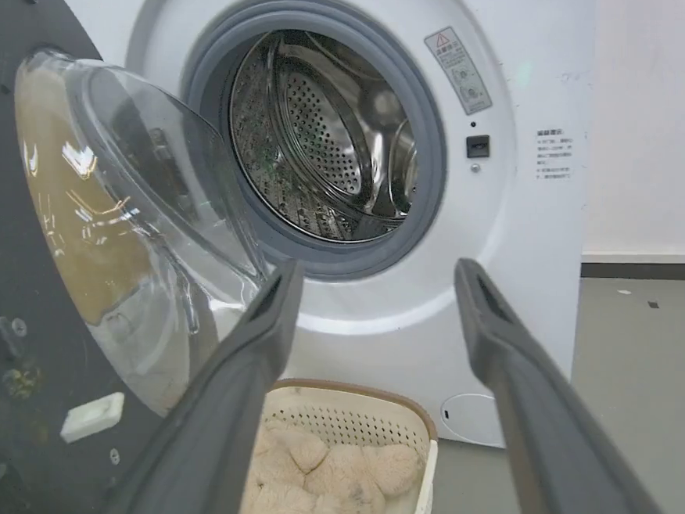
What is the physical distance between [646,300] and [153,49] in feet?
3.355

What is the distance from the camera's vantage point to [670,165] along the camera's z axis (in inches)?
28.22

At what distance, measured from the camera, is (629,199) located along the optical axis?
2.551 ft

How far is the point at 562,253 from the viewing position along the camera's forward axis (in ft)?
1.231

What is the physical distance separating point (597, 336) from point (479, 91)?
2.098 feet

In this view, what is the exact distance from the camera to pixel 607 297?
2.734ft

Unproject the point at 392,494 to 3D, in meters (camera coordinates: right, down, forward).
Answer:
(0.069, 0.326, 0.522)

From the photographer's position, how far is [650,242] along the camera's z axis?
2.635 feet

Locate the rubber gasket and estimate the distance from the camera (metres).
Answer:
[434,167], 0.402 metres

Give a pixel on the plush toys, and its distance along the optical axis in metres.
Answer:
(328,479), 0.493 metres

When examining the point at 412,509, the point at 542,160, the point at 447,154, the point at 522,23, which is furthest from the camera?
the point at 412,509

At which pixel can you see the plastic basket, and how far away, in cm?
[358, 424], 59.4 cm

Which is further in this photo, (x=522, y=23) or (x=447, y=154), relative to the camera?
(x=447, y=154)

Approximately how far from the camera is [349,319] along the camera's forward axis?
21.92 inches

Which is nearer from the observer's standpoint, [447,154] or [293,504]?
[447,154]

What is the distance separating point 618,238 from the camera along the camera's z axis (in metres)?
0.827

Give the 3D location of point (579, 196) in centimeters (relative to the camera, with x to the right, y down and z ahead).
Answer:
(22.2, -5.7, 34.2)

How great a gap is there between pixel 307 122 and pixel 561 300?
65.3 centimetres

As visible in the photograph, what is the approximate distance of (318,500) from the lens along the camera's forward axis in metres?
0.456

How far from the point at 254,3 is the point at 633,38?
2.269ft
